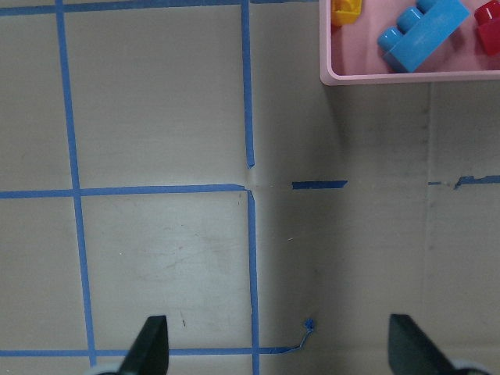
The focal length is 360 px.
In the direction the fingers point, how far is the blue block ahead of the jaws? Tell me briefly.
About 29.2 cm, forward only.
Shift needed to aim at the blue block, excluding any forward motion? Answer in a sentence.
Jog 19.0 cm right and 21.8 cm up.
